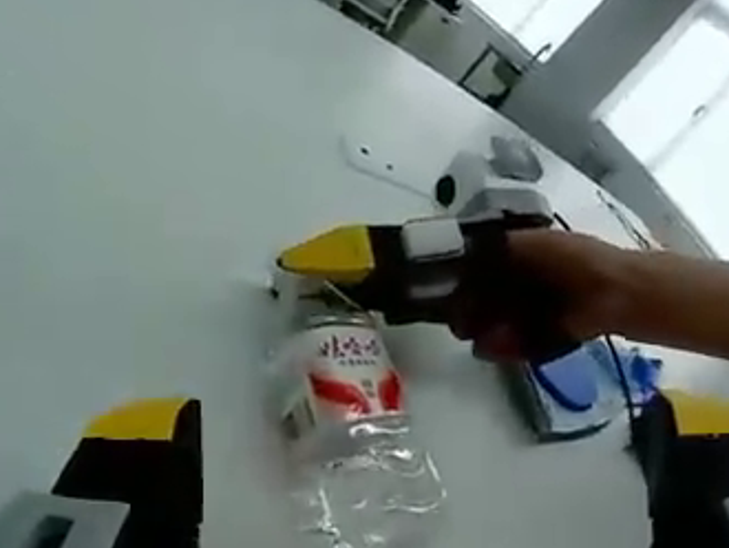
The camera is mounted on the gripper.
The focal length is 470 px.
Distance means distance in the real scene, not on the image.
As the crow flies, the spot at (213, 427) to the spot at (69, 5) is 37.8 cm.
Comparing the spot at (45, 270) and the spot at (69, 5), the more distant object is the spot at (69, 5).
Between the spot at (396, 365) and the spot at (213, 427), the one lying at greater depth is the spot at (396, 365).
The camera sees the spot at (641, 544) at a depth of 31.0 cm.
